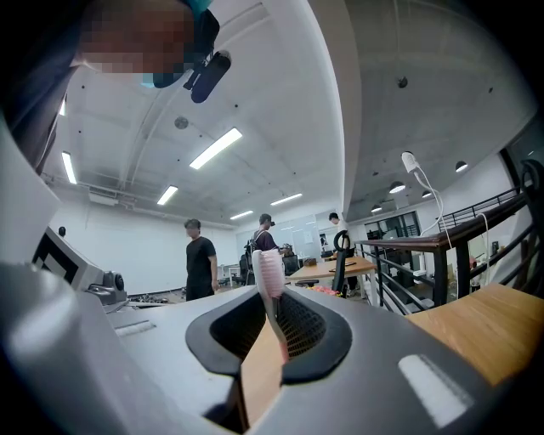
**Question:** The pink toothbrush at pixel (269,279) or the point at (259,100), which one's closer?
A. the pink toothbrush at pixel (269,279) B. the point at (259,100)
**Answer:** A

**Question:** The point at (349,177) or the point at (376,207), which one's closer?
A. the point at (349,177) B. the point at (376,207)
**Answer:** A

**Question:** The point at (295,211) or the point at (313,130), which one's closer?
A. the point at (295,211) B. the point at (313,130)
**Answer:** B

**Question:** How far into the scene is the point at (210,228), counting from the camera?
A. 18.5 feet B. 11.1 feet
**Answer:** A

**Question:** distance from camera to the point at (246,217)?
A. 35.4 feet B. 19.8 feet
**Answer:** B

